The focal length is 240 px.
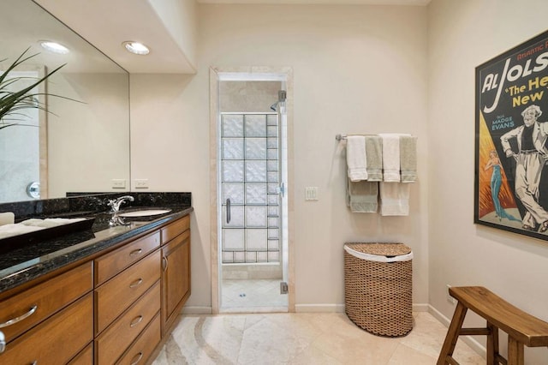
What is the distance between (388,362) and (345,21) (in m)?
2.68

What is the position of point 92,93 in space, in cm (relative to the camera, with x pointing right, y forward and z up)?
(-139, 181, 68)

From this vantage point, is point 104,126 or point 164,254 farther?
point 104,126

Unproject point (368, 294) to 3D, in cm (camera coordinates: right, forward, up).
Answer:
(74, 183, -87)

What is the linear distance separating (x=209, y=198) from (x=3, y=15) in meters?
1.56

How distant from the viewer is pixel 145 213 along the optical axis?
1.75 meters

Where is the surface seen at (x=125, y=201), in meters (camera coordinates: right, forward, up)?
(-1.29, 2.04, -0.17)

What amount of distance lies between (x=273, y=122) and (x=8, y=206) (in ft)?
8.07

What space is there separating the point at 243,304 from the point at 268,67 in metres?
2.23

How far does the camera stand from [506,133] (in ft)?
4.60

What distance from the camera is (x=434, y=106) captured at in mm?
2033

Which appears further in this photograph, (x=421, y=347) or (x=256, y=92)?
(x=256, y=92)

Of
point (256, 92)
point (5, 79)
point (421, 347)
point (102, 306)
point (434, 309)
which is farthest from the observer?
point (256, 92)

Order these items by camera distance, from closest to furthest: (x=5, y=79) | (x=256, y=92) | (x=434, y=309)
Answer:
(x=5, y=79), (x=434, y=309), (x=256, y=92)

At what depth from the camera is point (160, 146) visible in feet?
6.89

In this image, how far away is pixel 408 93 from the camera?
212 centimetres

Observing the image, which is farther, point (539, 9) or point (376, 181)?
point (376, 181)

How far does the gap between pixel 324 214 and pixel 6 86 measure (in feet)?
7.13

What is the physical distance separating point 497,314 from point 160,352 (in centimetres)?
202

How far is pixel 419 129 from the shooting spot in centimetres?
212

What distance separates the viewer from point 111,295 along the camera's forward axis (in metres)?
1.06

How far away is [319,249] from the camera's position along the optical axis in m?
2.11

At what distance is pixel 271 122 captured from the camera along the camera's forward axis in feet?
10.0
